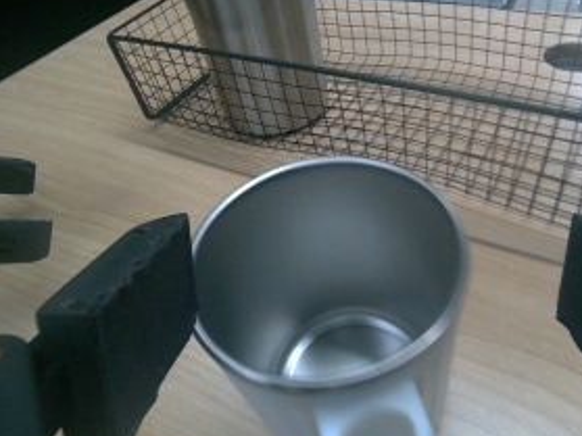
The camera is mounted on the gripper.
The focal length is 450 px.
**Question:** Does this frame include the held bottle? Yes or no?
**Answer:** No

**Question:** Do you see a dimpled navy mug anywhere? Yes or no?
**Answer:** No

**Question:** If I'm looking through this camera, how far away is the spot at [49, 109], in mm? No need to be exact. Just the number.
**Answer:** 463

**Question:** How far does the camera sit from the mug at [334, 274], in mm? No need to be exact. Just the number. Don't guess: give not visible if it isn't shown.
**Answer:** 195

